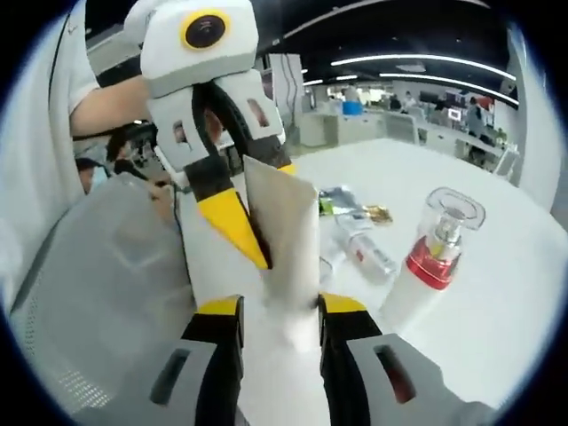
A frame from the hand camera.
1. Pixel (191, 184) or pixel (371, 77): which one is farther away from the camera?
Of the pair pixel (191, 184) and pixel (371, 77), the one farther out is pixel (371, 77).
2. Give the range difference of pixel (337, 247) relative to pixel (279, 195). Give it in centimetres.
Measured from the camera, pixel (337, 247) sits behind pixel (279, 195) by 21.1 centimeters.
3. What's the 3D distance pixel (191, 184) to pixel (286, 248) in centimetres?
Pixel (286, 248) lies at a distance from pixel (191, 184) of about 5.8 centimeters.
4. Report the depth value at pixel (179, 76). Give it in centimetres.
The camera is separated from pixel (179, 76) by 8.2 centimeters.
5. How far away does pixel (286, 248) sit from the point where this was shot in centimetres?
Seen from the camera, pixel (286, 248) lies at a depth of 8.7 centimeters.
